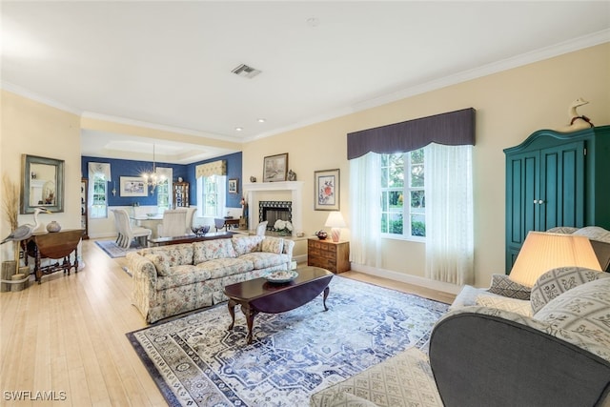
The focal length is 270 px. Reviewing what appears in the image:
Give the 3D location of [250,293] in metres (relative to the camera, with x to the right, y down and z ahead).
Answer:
(-0.50, 0.82, 2.51)

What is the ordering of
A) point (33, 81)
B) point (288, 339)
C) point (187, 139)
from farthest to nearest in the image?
1. point (187, 139)
2. point (33, 81)
3. point (288, 339)

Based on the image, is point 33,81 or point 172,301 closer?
point 172,301

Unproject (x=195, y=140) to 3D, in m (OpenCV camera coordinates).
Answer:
(-2.57, -1.48, 6.45)

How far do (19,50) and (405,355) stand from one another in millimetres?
4577

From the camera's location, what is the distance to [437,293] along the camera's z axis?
372cm

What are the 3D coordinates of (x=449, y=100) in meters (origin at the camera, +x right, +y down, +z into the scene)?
(1.94, -1.38, 3.68)

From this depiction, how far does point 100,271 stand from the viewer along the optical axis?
15.8 feet

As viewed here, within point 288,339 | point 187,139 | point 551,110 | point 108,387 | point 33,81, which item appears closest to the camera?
point 108,387

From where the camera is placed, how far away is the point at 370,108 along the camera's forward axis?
452cm

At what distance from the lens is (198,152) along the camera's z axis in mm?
8758

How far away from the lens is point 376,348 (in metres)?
2.39

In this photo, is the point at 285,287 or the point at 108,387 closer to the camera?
the point at 108,387

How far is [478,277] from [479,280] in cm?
4

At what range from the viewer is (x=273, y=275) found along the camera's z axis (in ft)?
9.39

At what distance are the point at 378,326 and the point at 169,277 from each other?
7.44 ft

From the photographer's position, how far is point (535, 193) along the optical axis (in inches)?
106

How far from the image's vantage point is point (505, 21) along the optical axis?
2471 millimetres

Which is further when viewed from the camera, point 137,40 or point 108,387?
point 137,40

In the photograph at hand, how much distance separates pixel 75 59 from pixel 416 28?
3654 millimetres

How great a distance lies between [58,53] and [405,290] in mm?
5030

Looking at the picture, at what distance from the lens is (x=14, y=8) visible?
2.26 m

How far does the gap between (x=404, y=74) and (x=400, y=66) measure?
275 millimetres
